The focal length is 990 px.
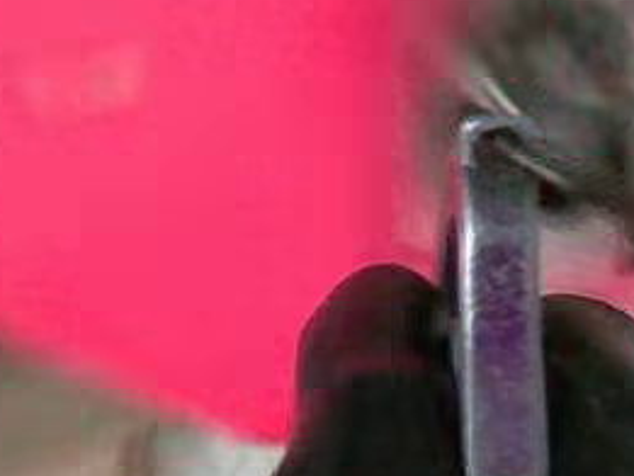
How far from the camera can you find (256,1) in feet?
1.03

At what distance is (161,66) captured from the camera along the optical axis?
351 mm

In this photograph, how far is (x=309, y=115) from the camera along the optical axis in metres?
0.31

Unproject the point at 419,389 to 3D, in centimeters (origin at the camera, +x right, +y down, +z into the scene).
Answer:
(0.7, 1.1, 7.2)

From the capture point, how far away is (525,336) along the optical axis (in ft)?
0.23

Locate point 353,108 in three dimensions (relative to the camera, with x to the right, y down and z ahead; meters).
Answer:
(0.012, -0.040, 0.309)

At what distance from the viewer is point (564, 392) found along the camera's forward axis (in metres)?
0.07

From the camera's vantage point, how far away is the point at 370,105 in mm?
311

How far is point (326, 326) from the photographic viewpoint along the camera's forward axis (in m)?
0.08

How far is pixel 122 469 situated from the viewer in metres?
0.97

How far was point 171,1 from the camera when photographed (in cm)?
34.0

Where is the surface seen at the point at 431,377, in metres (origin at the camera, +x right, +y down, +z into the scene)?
(0.009, 0.010, 0.073)
